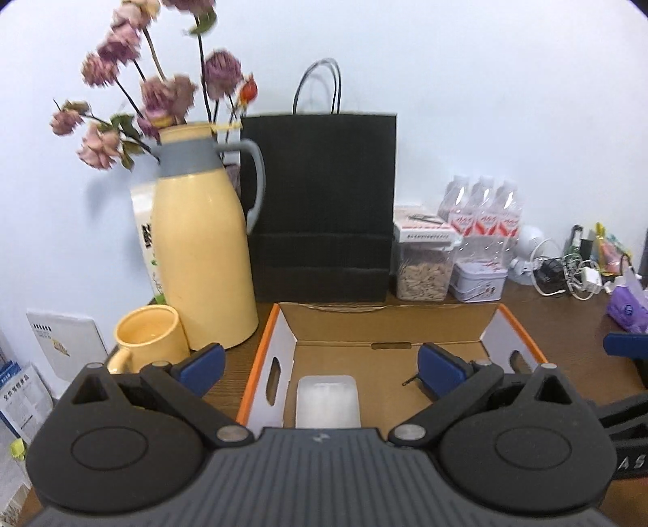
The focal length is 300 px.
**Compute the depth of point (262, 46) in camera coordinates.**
Estimated at 45.9 centimeters.

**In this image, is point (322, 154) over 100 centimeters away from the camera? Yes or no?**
No.

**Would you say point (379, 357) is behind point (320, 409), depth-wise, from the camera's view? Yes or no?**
Yes.

